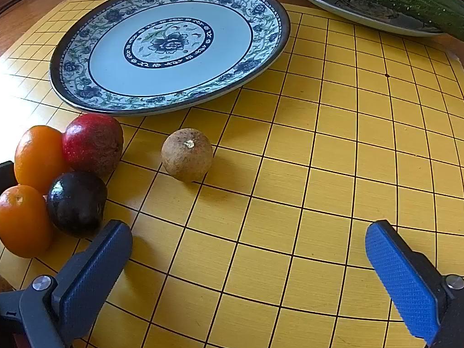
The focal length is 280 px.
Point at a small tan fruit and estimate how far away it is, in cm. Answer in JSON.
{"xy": [186, 152], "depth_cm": 11.4}
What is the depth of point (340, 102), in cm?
16.0
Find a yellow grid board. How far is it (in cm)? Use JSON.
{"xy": [247, 310], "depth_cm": 9.4}
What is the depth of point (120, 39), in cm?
19.3
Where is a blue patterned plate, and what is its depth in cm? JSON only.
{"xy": [169, 45], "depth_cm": 18.6}
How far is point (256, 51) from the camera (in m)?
0.17
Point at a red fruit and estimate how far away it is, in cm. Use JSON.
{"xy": [93, 138], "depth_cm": 10.9}
